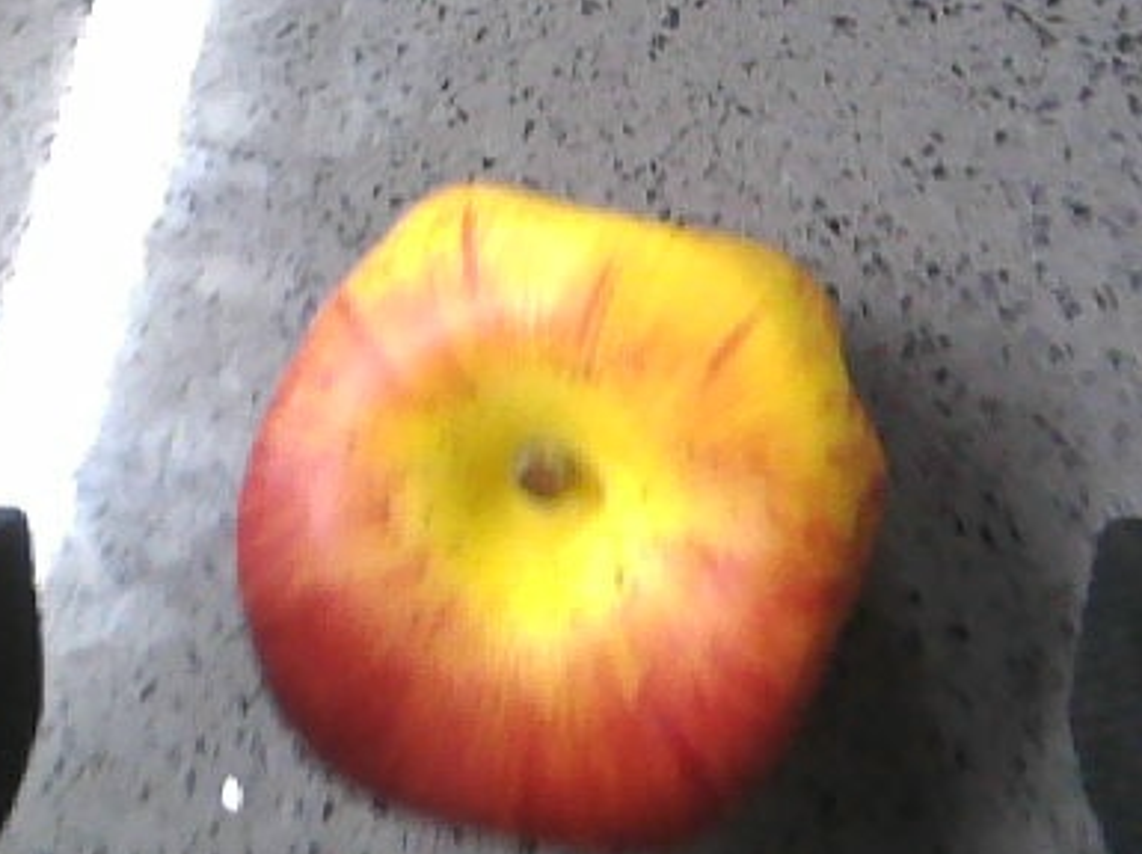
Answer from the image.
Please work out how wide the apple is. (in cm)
~6.4 cm
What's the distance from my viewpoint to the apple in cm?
~15.1 cm
